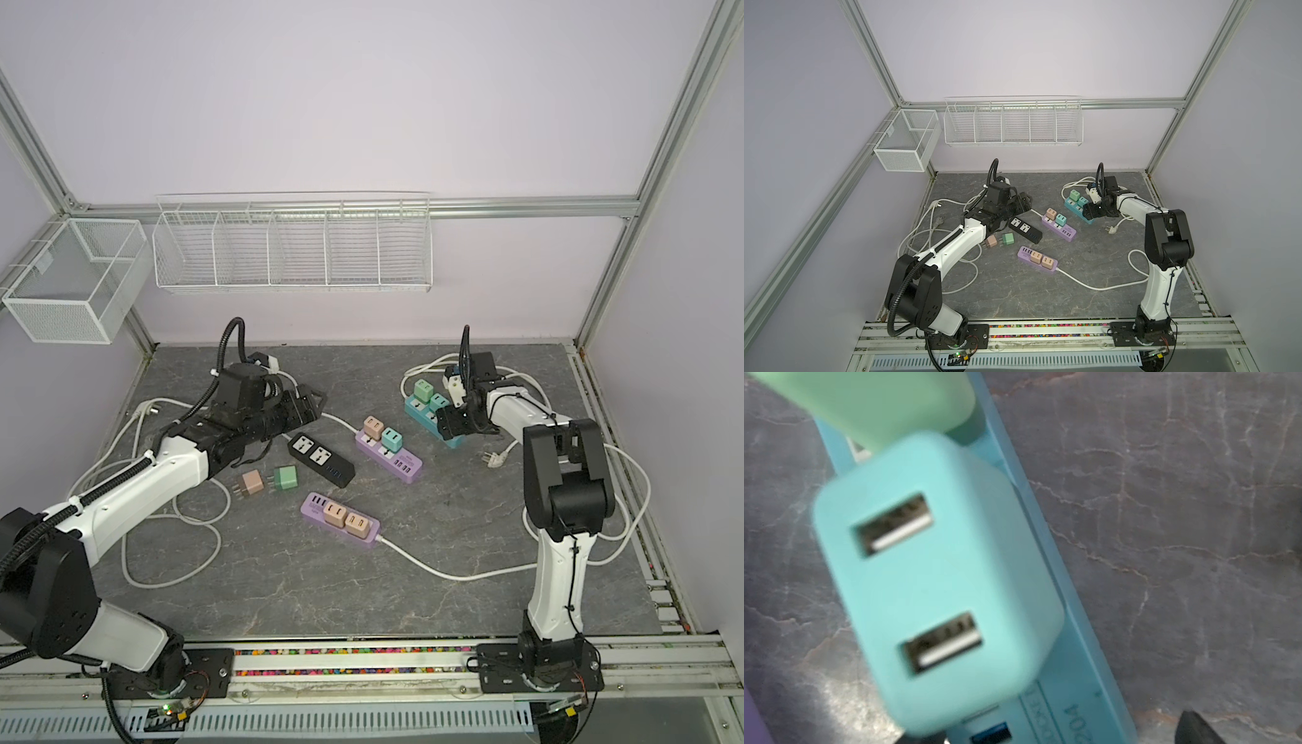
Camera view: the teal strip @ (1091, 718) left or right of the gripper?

right

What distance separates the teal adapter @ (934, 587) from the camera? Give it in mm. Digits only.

48

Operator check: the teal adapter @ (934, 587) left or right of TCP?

left

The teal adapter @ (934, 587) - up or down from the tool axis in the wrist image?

up

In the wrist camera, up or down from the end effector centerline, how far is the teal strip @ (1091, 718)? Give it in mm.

5 up

